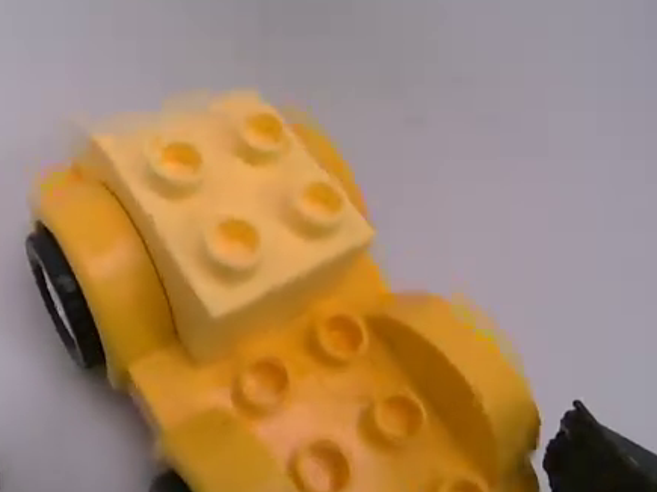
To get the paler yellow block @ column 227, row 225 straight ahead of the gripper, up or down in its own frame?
up
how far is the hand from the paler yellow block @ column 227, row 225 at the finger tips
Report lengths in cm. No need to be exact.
4
